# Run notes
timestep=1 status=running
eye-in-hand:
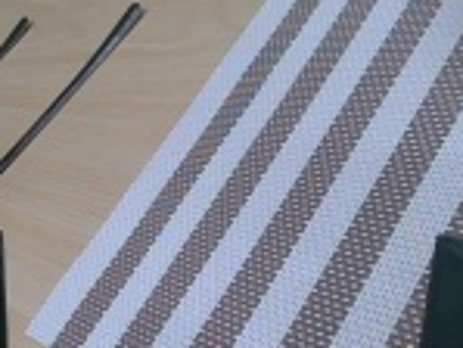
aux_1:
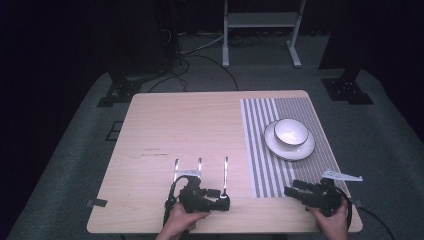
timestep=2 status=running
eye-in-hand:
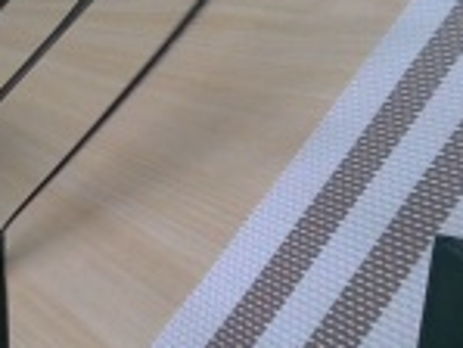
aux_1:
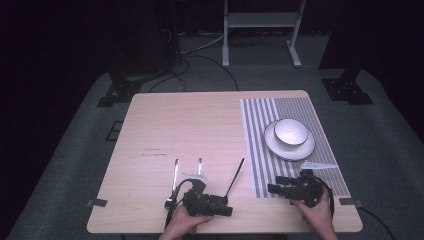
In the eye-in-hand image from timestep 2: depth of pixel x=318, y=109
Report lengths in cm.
19.9 centimeters
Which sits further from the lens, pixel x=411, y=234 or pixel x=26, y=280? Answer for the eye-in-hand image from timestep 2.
Pixel x=26, y=280
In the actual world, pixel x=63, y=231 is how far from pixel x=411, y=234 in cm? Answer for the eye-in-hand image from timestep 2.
11.5 centimeters
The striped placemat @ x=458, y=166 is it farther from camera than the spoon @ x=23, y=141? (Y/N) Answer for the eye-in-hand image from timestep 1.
N
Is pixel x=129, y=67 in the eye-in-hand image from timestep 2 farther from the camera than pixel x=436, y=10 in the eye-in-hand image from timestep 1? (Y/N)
Y
